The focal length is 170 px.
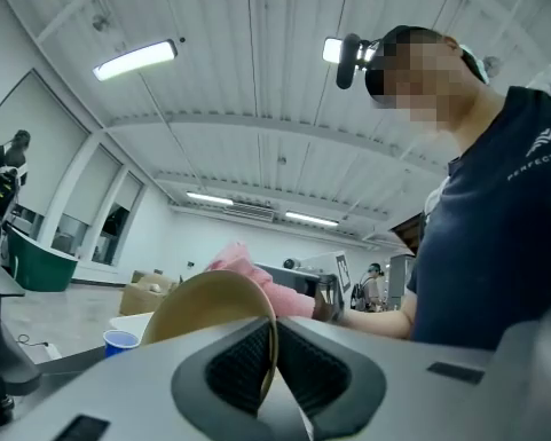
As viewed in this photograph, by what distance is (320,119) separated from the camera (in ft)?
6.501

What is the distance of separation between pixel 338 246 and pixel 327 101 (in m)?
4.040

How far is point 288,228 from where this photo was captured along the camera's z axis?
4.773 m

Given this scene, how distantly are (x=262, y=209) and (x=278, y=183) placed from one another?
111.1 centimetres

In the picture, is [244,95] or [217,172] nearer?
[244,95]

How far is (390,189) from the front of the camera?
288.0 centimetres

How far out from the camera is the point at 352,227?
458.1 cm

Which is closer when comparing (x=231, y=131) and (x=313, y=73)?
(x=313, y=73)

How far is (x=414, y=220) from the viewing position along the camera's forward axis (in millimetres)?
3204

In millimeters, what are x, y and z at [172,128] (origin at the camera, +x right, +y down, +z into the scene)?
(-1576, -1454, 2279)

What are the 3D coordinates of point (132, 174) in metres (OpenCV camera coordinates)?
(-3.452, -1.174, 3.396)

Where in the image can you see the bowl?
(209, 308)

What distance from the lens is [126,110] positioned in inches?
79.52

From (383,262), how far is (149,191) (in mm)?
7015

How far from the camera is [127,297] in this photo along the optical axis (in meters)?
1.957

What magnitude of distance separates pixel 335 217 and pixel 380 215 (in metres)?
1.077

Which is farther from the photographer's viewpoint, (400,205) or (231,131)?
(400,205)

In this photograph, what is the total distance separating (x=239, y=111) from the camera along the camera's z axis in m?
2.059
